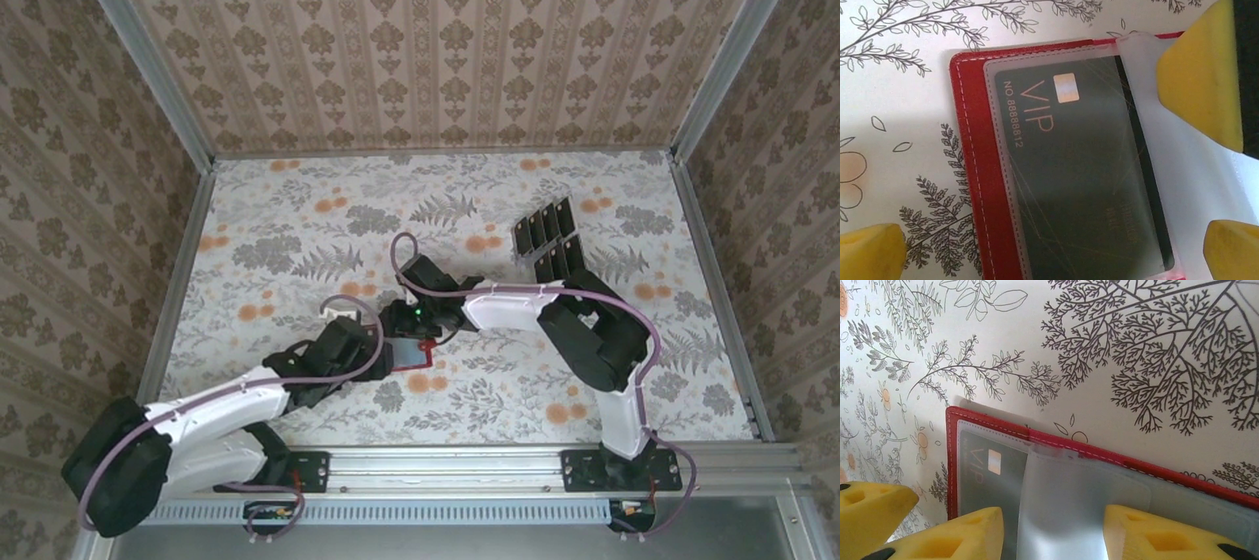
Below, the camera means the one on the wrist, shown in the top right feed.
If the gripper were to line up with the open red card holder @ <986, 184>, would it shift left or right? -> left
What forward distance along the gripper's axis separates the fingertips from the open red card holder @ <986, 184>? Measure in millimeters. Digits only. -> 20
